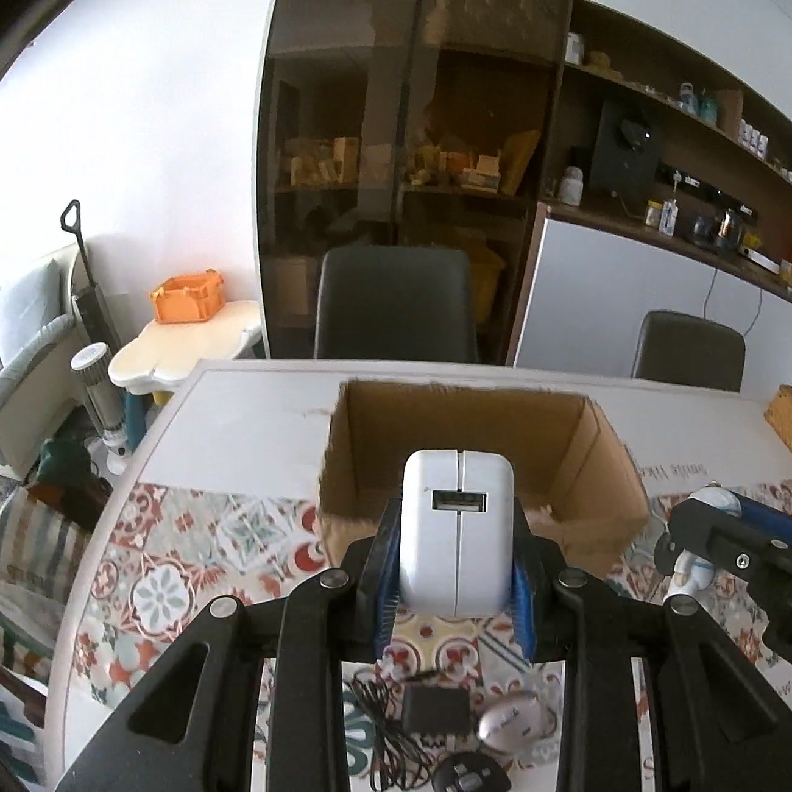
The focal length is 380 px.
**Teleop here, how wide is the white charger so I can set the jaws in cm? Digits only.**
2.9

**What's the camera depth reading for the open cardboard box in cm? Digits only.**
34.5

**Need the closer of the mouse and the white charger to the camera.**
white charger

